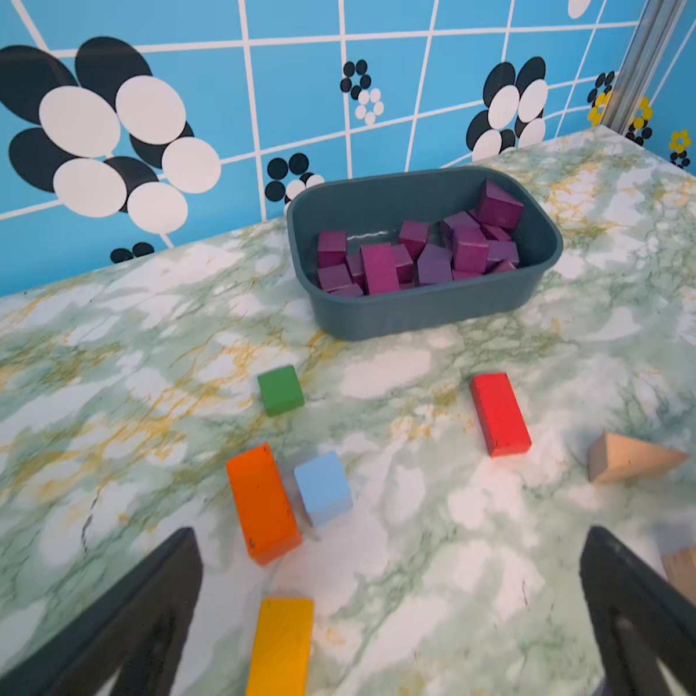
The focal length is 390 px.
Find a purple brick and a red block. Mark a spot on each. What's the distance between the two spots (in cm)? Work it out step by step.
Purple brick: at (500, 211), depth ~ 41.0 cm
Red block: at (493, 395), depth ~ 31.4 cm
Gap across the image ~ 16.8 cm
Depth gap = 41.0 - 31.4 = 9.6 cm
Straight-line distance = sqrt(gap across the image**2 + depth gap**2) = sqrt(16.8**2 + 9.6**2) = 19.3 cm
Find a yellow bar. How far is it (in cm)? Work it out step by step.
Position in the image: (284, 634)
Opposite edges: (254, 644), (310, 651)
Size in pixels = sqrt((310 - 254)**2 + (651 - 644)**2) = 56 px
Physical size ~ 3.1 cm
Depth = focal length * physical size / size in pixels = 390 * 3.1 / 56 = 21.6 cm
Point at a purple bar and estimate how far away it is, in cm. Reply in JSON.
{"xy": [381, 274], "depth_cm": 35.5}
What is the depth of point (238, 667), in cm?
21.7
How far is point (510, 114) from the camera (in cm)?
58.4
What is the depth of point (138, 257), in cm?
43.3
